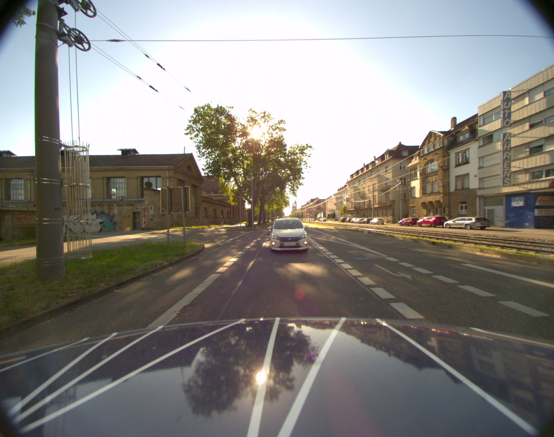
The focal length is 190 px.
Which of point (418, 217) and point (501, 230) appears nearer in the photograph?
point (501, 230)

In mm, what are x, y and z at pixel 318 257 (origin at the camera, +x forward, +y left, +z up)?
(7877, -1640, -1475)

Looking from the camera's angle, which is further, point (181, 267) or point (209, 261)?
point (209, 261)

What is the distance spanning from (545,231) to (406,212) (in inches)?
1132

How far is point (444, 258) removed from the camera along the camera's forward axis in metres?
6.89

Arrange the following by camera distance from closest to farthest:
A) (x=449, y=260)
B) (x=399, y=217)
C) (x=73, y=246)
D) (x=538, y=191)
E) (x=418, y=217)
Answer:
1. (x=73, y=246)
2. (x=449, y=260)
3. (x=538, y=191)
4. (x=418, y=217)
5. (x=399, y=217)

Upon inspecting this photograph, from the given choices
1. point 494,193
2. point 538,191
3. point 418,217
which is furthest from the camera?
point 418,217

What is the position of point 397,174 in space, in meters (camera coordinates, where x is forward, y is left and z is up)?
(46.21, -28.37, 10.87)

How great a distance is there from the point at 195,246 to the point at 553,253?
1621 cm

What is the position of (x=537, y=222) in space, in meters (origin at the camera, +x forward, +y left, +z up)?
(20.61, -27.46, -0.21)

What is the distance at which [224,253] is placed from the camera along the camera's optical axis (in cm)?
911

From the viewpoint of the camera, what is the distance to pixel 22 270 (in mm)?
5643

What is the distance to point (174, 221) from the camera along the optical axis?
25.5 meters

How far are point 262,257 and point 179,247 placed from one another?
170 inches

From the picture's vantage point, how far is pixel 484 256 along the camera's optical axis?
6714 millimetres

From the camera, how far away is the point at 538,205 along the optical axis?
67.0 feet

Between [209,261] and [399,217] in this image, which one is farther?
[399,217]

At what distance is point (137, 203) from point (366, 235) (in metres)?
23.0

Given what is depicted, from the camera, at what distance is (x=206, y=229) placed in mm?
23177

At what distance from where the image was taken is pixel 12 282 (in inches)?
186

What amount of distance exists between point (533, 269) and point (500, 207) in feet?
89.9

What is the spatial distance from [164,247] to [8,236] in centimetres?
864

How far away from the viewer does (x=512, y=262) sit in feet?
19.4
